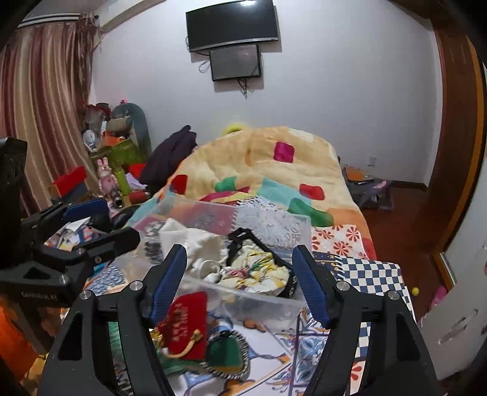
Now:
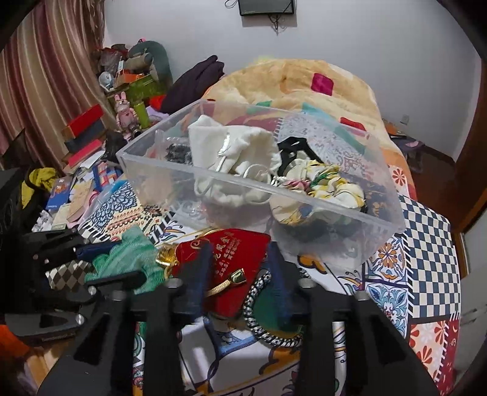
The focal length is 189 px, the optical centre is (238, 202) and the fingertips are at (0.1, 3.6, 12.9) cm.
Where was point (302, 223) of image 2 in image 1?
[238, 301]
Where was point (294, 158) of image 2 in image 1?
[241, 247]
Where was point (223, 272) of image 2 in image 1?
[186, 333]
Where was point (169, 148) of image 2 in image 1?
[146, 243]
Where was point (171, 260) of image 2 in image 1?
[158, 337]
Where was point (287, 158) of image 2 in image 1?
[235, 248]
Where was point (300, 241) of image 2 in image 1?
[245, 309]
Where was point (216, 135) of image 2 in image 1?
[179, 237]
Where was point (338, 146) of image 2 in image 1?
[286, 224]
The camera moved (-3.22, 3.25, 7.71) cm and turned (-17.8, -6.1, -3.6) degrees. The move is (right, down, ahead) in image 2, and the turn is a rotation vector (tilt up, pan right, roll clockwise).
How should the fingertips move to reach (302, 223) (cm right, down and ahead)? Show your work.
Match in image 1: (238, 301)
Lens distortion: too large to triangulate
Depth by eye ≈ 12.9 cm
Right of the camera ≈ 4.6 cm
Down from the camera ≈ 1.5 cm
Offset = (right, down, depth) - fingertips = (4.6, 1.5, 12.9) - (0.1, 3.6, 12.9) = (4.5, -2.1, 0.0) cm
Between the fingers? no
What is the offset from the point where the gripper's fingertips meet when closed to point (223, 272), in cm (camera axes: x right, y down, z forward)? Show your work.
Match in image 1: (186, 333)
Lens distortion: too large to triangulate
Depth by eye ≈ 11.3 cm
Right of the camera ≈ -0.9 cm
Down from the camera ≈ 4.4 cm
Offset = (right, down, depth) - fingertips = (-0.9, 4.4, 11.3) - (0.1, 3.6, 12.9) = (-1.0, 0.8, -1.6) cm
Between the fingers? yes
